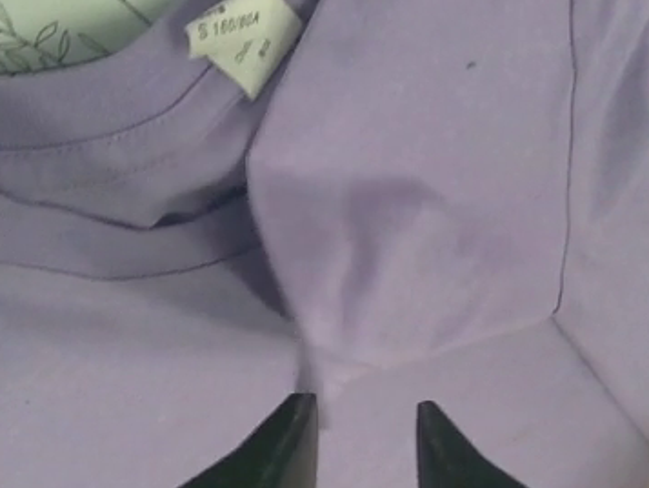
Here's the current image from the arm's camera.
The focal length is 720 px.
Question: In comparison with the lavender t-shirt at (73, 272), is the small white label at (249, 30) positioned left or right in the photo?
Answer: Right

Question: With the lavender t-shirt at (73, 272) as the fixed target, is the small white label moved down or up in the image?
Answer: Down

